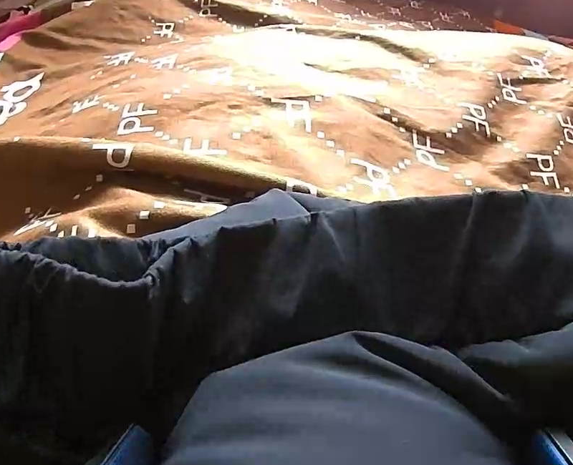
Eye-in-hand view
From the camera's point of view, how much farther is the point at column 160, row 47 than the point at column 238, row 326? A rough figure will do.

0.28 m

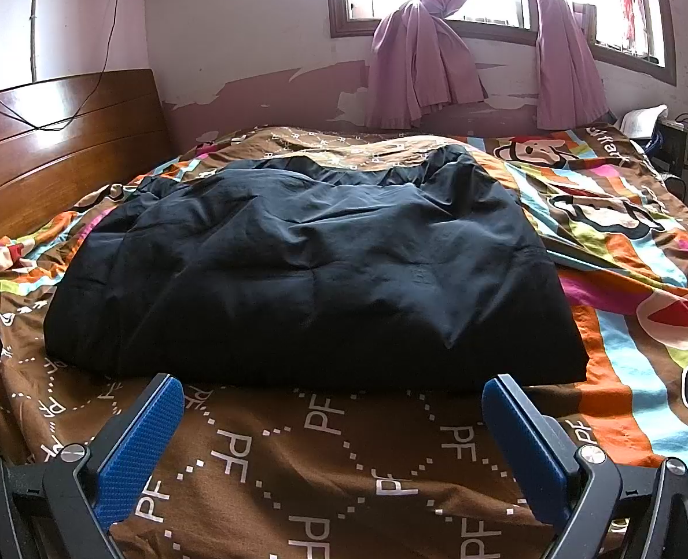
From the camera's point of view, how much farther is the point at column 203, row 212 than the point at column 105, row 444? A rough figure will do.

0.24 m

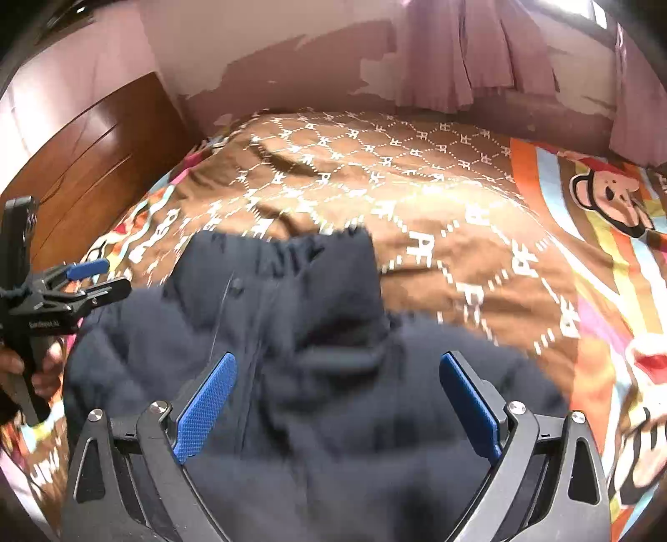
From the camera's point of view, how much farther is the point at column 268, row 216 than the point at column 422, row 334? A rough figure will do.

0.16 m

